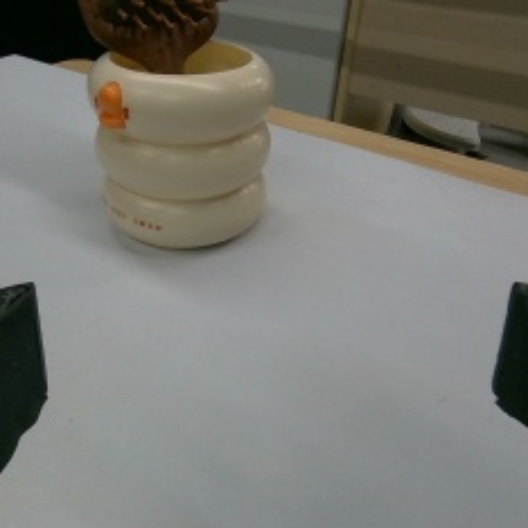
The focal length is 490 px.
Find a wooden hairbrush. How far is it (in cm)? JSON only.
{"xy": [154, 30], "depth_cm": 25.8}
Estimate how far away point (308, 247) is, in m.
0.30
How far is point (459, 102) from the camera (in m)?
1.31
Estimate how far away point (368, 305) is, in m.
0.26
